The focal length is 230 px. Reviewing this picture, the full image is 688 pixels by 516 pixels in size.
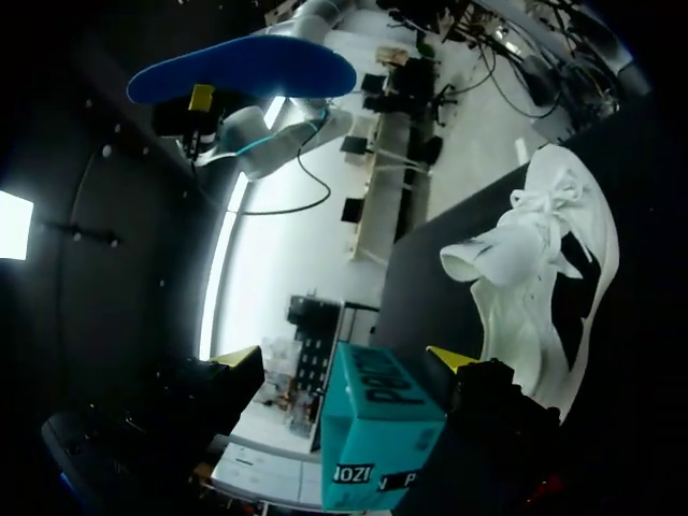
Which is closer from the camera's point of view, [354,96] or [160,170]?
[160,170]

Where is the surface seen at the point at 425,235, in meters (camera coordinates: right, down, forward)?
(0.223, -0.077, 0.600)

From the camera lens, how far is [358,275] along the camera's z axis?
3171 millimetres

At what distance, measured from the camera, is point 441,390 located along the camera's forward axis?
0.264 ft

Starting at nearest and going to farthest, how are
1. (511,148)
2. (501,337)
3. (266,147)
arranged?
1. (501,337)
2. (266,147)
3. (511,148)

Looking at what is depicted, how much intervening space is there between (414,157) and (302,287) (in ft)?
8.824

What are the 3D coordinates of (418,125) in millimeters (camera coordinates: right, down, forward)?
(1368, -2564, 3475)

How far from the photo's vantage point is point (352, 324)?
3.125 m

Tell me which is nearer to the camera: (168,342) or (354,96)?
(168,342)

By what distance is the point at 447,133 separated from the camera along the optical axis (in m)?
2.198

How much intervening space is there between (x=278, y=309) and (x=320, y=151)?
249.5 cm

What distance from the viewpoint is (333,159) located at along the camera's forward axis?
10.740 ft

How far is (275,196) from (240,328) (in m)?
2.049

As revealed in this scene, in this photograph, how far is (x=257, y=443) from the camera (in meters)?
2.338

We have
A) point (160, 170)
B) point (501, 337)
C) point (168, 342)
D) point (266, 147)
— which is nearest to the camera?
point (501, 337)

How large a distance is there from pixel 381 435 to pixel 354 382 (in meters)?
0.133

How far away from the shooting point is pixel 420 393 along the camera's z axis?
0.367 metres

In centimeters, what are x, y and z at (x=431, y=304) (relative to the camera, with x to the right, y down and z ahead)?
(19.3, 9.1, 47.2)

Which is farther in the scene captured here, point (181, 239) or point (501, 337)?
point (181, 239)

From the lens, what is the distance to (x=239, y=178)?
272.4 centimetres

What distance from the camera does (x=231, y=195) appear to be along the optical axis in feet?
8.775

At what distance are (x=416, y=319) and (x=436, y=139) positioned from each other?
8.836 ft

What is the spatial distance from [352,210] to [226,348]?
2.818 m
